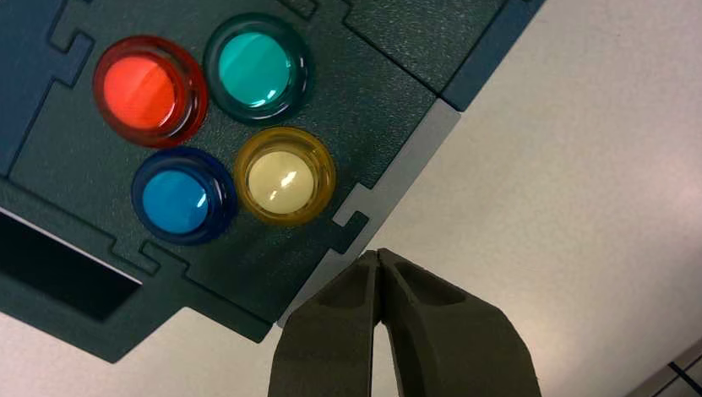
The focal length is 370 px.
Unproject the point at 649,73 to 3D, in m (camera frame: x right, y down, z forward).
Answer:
(0.171, -0.071, 0.207)

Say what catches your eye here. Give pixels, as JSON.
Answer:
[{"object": "box", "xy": [374, 46]}, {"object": "yellow button", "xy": [284, 175]}]

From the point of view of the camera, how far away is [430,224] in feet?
0.74

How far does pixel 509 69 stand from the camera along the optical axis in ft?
0.67

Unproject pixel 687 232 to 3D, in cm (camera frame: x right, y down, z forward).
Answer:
(21.9, 2.2, 23.5)

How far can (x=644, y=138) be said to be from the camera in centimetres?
21.7

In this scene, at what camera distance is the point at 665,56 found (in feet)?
0.67

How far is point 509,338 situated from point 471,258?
166mm

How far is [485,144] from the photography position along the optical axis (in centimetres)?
21.3

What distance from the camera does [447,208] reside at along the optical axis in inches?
8.77

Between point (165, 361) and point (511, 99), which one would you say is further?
point (165, 361)

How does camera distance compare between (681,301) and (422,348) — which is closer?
(422,348)

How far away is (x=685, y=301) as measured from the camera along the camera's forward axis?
0.814 feet

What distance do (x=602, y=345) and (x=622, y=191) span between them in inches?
4.43

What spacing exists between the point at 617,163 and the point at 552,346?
0.431 feet

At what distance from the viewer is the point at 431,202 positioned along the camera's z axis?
0.22 metres

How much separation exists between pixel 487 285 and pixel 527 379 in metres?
0.18
